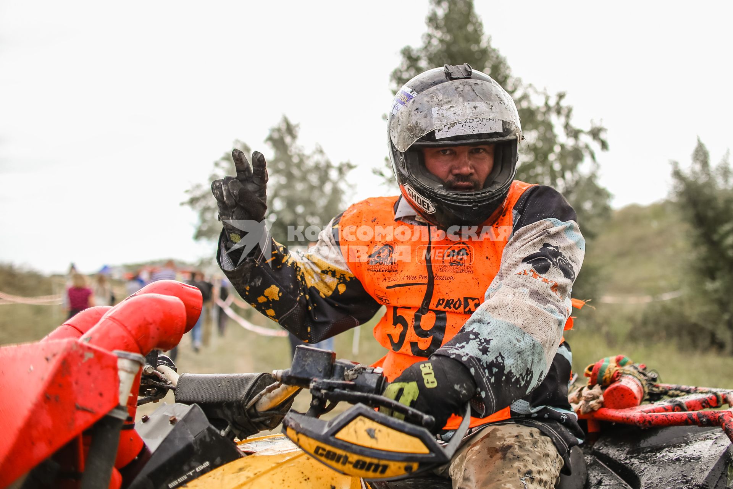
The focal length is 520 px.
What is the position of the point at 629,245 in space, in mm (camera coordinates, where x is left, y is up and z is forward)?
(-17671, -64, 34969)

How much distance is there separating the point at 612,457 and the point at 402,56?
8017mm

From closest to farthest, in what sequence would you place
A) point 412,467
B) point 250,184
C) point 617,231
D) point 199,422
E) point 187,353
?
1. point 412,467
2. point 199,422
3. point 250,184
4. point 187,353
5. point 617,231

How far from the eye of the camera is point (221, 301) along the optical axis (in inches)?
583

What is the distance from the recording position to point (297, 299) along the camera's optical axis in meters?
2.45

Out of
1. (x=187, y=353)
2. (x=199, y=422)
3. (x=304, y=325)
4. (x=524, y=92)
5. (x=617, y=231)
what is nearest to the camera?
(x=199, y=422)

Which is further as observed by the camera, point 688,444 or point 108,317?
point 688,444

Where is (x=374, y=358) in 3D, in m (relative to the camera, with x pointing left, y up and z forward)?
(-0.16, -2.27, 10.34)

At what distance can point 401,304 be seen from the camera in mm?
2326

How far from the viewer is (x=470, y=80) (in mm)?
2336

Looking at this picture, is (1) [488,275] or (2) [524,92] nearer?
(1) [488,275]

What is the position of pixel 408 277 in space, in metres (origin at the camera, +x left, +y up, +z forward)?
(-0.19, -0.15, 2.31)

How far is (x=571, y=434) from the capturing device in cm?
209

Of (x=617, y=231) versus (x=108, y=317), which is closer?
(x=108, y=317)

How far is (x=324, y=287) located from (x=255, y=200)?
2.26ft

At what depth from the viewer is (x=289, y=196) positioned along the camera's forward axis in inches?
712

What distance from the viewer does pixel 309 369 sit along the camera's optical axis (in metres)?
1.47

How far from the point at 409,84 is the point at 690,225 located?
12325 mm

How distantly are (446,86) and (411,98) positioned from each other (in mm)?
167

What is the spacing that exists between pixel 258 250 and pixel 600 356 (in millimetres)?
8192

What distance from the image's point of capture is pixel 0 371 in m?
1.24

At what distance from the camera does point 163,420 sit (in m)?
1.59

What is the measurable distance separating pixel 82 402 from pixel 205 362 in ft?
35.5
